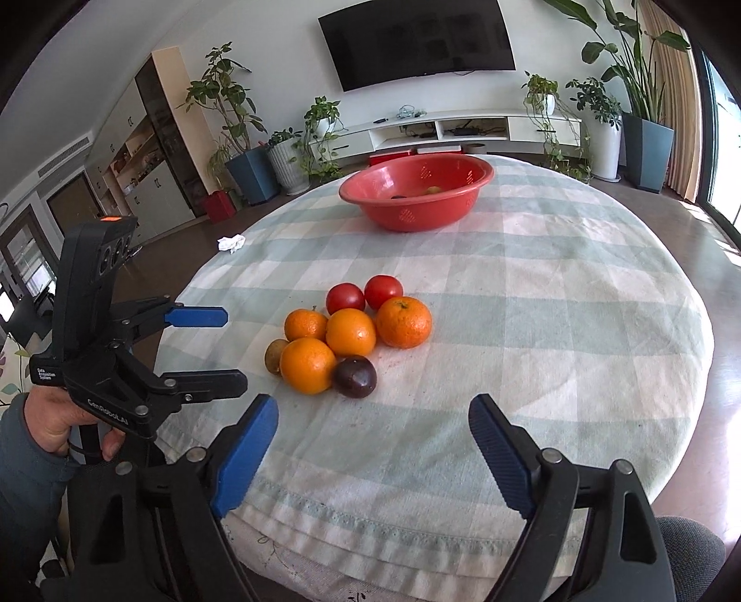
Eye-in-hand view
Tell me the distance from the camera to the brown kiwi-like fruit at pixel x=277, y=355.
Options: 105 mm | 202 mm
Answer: 202 mm
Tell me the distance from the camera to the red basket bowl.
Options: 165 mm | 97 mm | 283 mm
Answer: 283 mm
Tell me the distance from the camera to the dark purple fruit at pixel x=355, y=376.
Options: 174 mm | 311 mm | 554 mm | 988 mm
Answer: 174 mm
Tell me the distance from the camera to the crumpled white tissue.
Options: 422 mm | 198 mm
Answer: 422 mm
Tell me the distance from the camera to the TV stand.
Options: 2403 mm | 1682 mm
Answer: 1682 mm
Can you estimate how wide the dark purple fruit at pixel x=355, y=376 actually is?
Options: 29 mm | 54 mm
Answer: 29 mm
